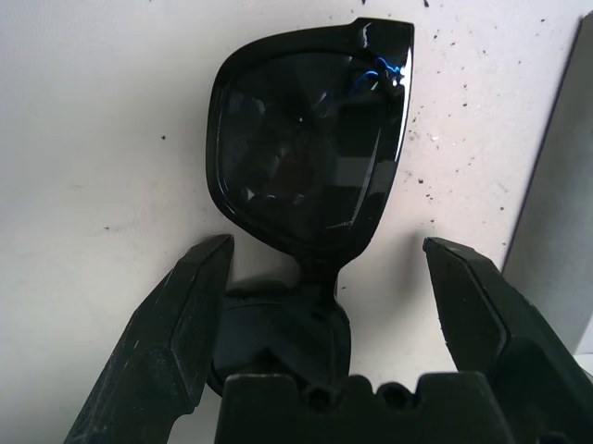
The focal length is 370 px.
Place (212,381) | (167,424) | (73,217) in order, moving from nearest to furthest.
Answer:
(167,424)
(73,217)
(212,381)

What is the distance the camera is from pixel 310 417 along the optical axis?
5.5cm

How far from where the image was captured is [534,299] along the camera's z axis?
0.137 metres

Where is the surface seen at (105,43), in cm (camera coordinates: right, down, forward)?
(-4.7, -4.4, 8.8)

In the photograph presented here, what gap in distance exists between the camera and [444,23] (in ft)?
0.338

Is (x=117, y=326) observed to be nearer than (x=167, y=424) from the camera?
No

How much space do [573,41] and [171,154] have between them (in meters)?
0.129

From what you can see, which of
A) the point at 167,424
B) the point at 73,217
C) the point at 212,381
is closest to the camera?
the point at 167,424

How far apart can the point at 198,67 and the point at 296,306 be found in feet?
0.248

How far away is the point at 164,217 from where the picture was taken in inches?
4.32

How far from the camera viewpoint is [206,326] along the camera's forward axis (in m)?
0.096

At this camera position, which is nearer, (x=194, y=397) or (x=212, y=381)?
(x=194, y=397)

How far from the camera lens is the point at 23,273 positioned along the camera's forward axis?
10.7 cm

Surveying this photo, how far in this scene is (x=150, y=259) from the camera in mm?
114

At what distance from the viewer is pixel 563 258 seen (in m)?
0.126

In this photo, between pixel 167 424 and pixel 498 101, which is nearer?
pixel 167 424

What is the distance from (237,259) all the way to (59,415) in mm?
91

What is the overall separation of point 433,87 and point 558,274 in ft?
0.267

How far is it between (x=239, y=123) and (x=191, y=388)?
68 mm

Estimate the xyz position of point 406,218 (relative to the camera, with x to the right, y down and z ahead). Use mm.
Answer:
(40, -1, 128)

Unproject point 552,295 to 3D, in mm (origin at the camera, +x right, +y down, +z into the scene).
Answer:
(94, 27, 131)

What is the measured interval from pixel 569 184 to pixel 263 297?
0.110 metres

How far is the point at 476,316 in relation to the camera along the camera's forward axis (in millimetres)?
89
